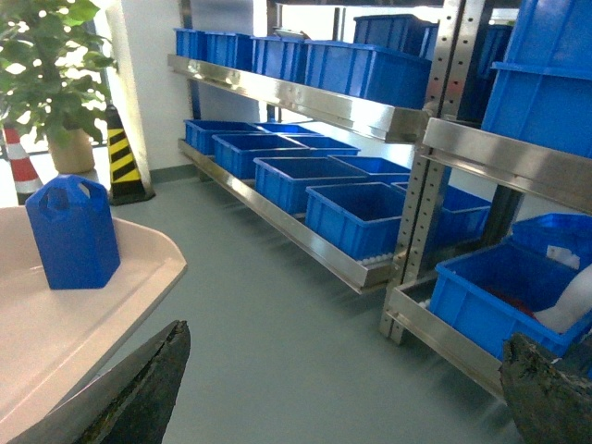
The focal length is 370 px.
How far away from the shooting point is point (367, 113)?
1.093 metres

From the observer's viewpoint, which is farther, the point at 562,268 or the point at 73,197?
the point at 562,268

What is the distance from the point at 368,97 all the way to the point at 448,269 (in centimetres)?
56.0

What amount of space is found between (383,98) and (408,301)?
639 mm

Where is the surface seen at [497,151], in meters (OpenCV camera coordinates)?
(0.439, -0.174, 0.838)

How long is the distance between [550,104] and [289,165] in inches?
50.29

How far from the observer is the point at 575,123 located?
735mm

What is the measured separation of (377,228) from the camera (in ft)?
4.393

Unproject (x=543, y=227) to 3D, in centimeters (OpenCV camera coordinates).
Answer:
(83.6, -0.2, 128.6)

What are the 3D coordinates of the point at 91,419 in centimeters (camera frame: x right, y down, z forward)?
(-3.9, 3.5, 6.6)

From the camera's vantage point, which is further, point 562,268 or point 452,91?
point 562,268

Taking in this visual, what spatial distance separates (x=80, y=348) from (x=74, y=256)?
0.082m

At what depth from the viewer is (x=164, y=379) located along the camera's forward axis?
8.4 centimetres

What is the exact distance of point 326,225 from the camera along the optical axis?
147.4 centimetres

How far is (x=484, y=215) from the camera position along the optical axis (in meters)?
1.630

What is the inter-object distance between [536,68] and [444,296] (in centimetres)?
62.4

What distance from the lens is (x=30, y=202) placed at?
0.923ft

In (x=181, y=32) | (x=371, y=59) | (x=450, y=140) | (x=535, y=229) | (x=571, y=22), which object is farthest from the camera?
(x=181, y=32)

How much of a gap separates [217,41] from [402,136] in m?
1.299

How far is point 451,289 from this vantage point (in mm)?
1059

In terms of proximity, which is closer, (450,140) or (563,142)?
(563,142)

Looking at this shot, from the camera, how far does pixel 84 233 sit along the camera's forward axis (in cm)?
29.0

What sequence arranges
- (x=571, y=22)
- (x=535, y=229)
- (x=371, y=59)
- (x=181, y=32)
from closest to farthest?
(x=571, y=22), (x=371, y=59), (x=535, y=229), (x=181, y=32)
